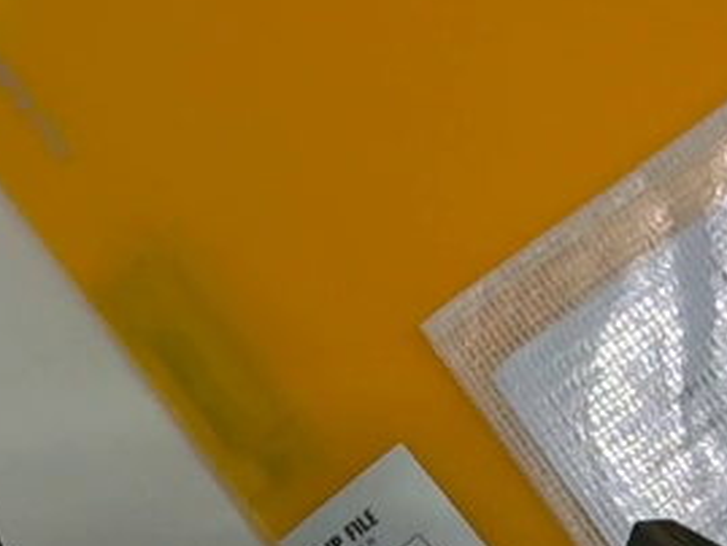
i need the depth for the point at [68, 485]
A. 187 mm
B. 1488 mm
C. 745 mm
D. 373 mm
D. 373 mm
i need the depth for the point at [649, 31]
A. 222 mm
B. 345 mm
B. 345 mm
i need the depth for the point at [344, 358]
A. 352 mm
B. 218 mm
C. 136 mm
A. 352 mm
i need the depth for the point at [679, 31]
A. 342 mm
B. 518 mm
A. 342 mm
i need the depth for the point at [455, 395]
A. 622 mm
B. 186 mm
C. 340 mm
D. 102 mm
C. 340 mm
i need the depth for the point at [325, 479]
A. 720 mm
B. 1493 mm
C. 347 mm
C. 347 mm
